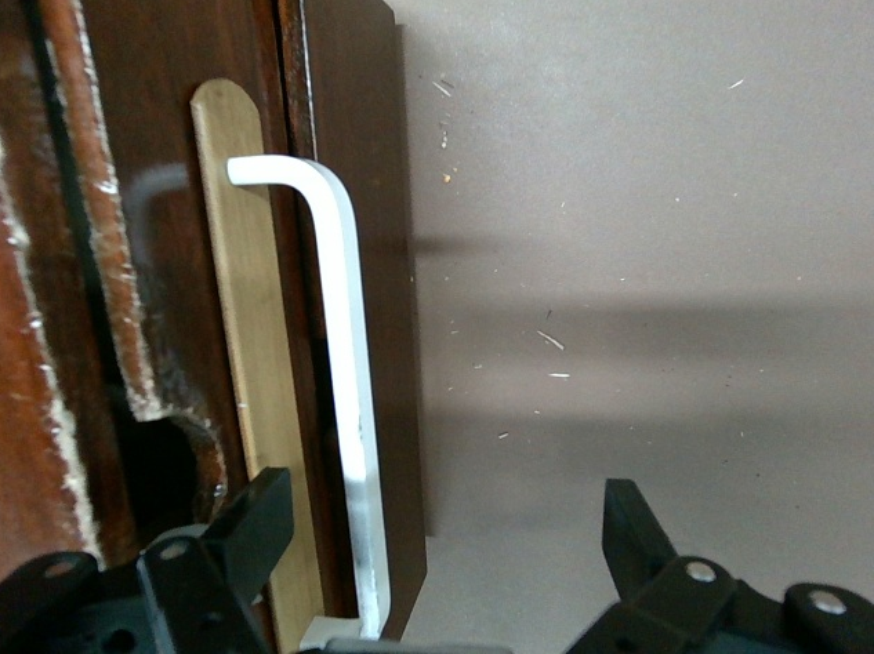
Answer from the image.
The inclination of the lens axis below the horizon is 70°.
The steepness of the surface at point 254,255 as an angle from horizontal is 86°.
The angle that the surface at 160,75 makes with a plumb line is 2°.
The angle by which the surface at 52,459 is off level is 3°.
